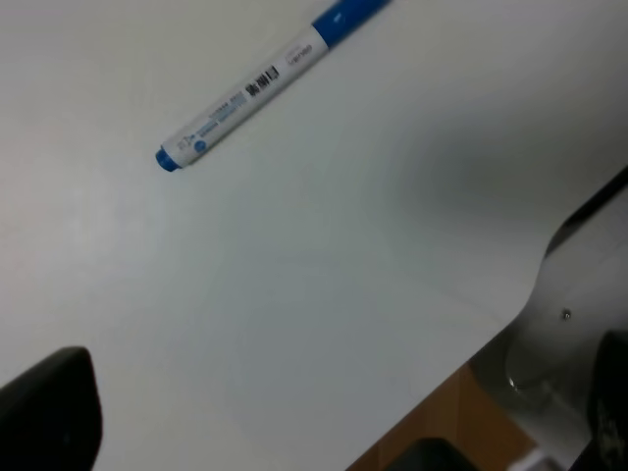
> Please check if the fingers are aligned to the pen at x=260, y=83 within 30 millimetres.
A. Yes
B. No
B
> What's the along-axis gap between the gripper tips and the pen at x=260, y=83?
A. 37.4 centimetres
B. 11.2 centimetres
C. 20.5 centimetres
C
